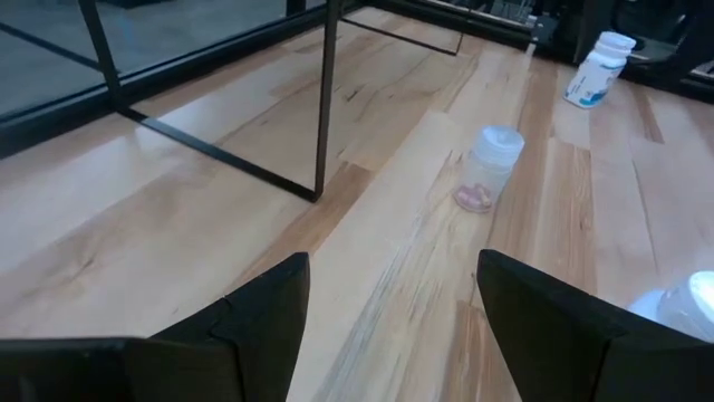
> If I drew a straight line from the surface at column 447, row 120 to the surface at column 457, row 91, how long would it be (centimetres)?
8.6 cm
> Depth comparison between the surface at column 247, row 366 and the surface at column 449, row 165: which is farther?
the surface at column 449, row 165
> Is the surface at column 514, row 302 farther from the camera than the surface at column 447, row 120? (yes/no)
no
